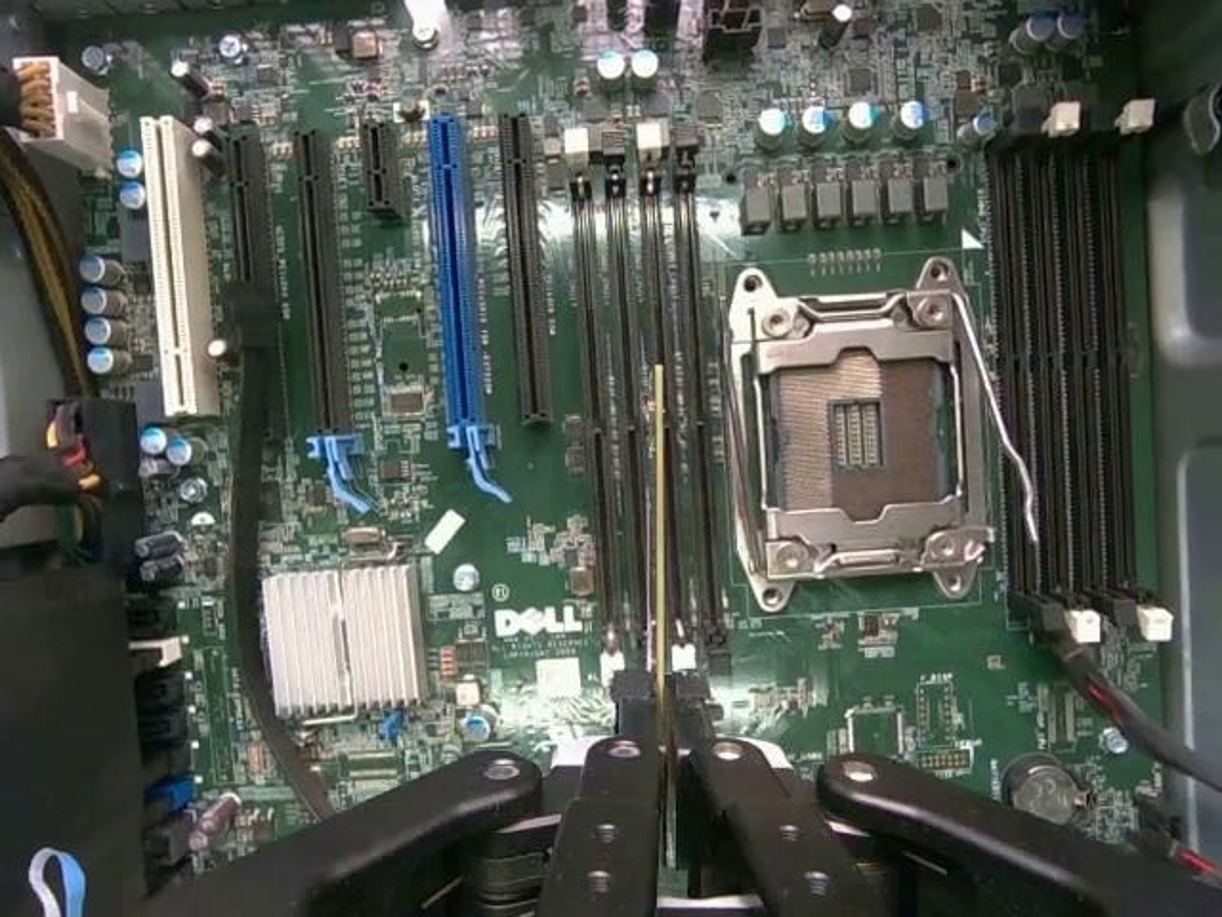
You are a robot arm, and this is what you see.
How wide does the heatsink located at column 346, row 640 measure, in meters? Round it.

0.05 m

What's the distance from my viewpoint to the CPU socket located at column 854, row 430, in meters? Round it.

0.23 m

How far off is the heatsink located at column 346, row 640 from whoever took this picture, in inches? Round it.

9 in

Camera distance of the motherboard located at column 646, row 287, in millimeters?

226 mm

